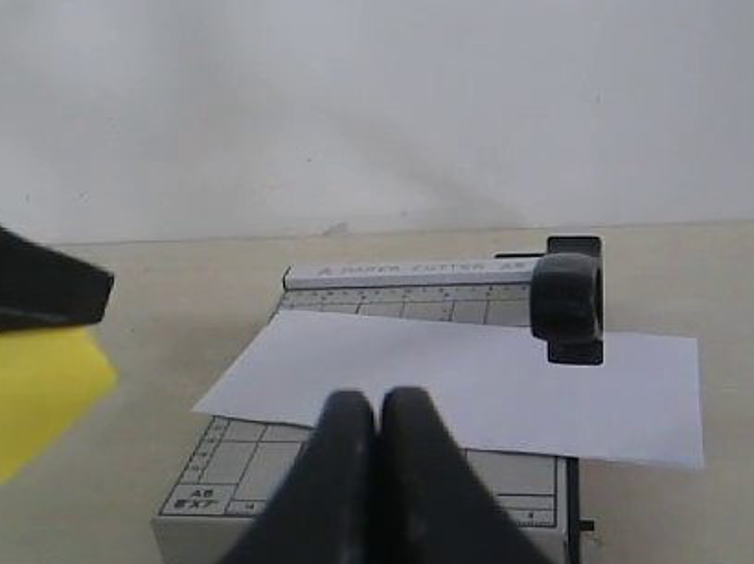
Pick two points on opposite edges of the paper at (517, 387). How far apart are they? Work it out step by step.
Actual size: about 24.3 cm
Opposite edges: (234, 364), (699, 403)
Apparent size = sqrt((699 - 234)^2 + (403 - 364)^2) = 467 px
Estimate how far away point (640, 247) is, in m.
0.657
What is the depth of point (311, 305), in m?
0.558
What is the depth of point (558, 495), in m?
0.375
